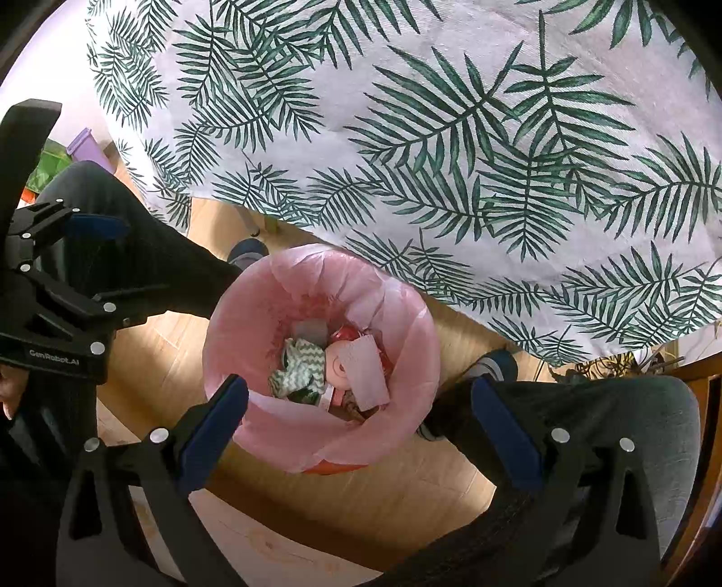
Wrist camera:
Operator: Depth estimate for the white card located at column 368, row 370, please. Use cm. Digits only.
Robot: 50.4
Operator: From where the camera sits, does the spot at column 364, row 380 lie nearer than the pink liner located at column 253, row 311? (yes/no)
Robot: No
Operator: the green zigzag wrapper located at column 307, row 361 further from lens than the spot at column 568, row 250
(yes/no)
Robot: Yes
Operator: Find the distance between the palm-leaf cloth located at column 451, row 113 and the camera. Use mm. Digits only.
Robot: 131
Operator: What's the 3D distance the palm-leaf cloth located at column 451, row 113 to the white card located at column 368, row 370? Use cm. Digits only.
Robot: 44.5
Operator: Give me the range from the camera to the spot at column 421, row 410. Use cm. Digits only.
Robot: 31.1
